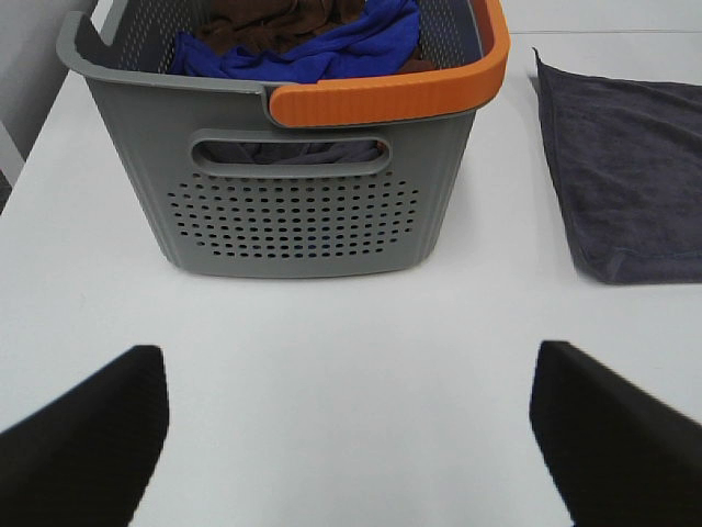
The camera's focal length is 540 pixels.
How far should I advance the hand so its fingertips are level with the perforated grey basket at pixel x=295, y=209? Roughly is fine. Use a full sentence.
In the pointing direction, the distance still to close between the jaws and the perforated grey basket at pixel x=295, y=209 is 0.25 m.

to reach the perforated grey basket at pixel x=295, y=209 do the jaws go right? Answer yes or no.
No.

